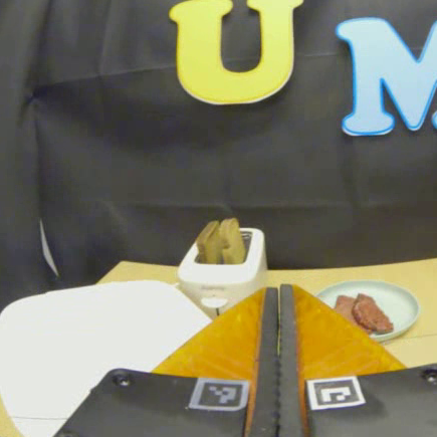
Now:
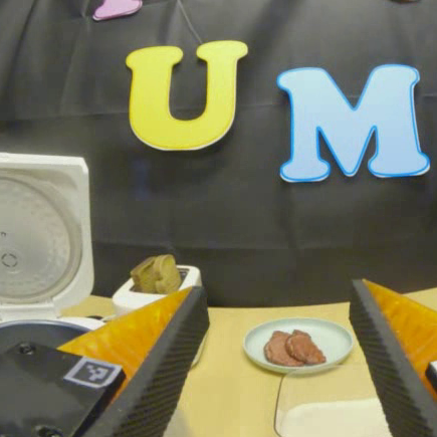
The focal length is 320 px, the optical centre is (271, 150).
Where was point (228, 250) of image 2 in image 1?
[289, 209]
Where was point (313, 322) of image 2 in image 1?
[376, 285]
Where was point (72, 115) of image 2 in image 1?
[114, 73]
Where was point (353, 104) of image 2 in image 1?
[416, 56]
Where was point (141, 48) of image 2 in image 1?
[185, 1]
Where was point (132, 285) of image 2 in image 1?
[196, 255]
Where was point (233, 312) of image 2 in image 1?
[295, 275]
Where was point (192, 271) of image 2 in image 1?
[255, 234]
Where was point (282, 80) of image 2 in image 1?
[342, 31]
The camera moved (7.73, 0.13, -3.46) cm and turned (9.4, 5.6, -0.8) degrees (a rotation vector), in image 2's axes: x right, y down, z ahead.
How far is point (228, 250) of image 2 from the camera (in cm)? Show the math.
Same point in image 1: (289, 209)
Lens distortion: too large to triangulate
Estimated depth ~ 79.5 cm
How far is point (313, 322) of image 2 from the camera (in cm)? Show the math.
Same point in image 1: (376, 285)
Lens distortion: too large to triangulate
Estimated depth ~ 64.3 cm
